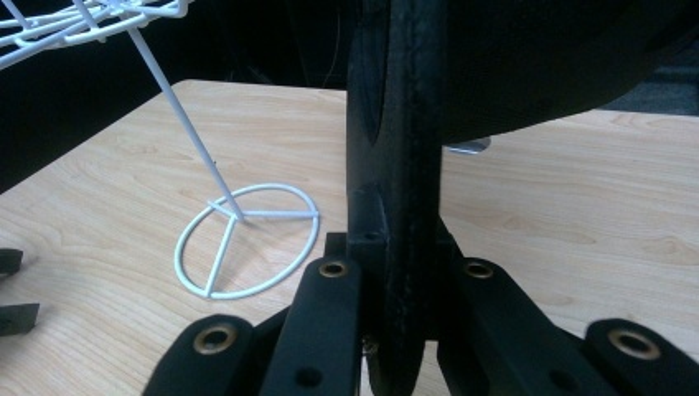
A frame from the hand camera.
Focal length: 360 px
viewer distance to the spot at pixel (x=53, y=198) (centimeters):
44.9
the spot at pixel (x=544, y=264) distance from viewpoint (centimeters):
26.2
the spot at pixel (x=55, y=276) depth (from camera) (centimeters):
34.6
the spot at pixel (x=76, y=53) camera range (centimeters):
77.1
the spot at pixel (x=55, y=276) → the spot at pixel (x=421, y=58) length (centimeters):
42.8
